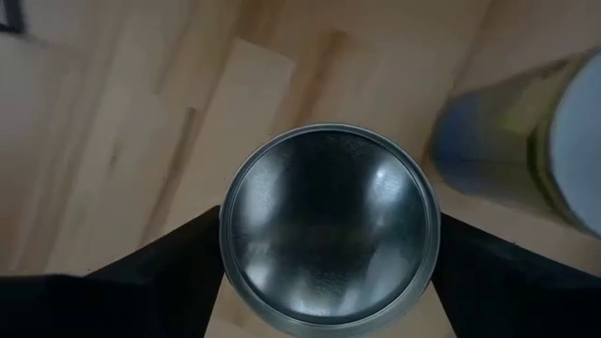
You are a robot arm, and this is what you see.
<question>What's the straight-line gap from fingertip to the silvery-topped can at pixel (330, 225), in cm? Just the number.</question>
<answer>1.7</answer>
